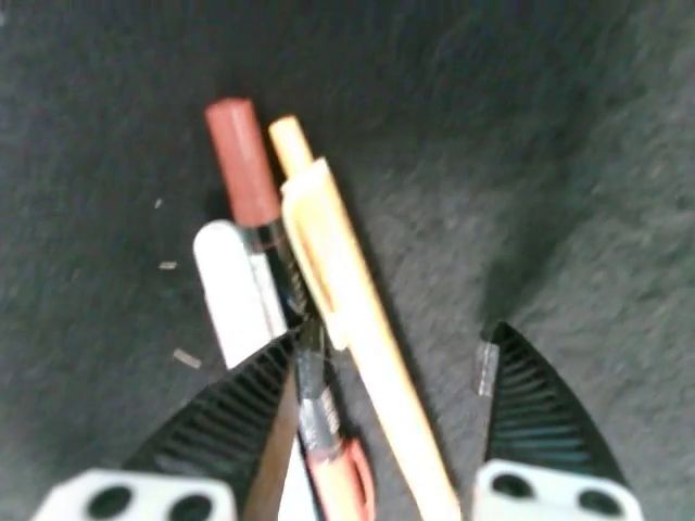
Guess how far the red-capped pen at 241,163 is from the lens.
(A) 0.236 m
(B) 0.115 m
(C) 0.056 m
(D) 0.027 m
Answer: (B)
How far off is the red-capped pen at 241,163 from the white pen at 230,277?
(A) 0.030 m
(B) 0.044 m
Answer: (A)
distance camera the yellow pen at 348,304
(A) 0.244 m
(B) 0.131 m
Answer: (B)
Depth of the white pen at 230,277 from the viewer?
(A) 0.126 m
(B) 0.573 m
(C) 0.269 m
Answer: (A)
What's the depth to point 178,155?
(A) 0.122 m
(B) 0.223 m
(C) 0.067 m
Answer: (A)
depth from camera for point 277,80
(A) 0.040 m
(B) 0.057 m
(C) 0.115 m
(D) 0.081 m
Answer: (C)
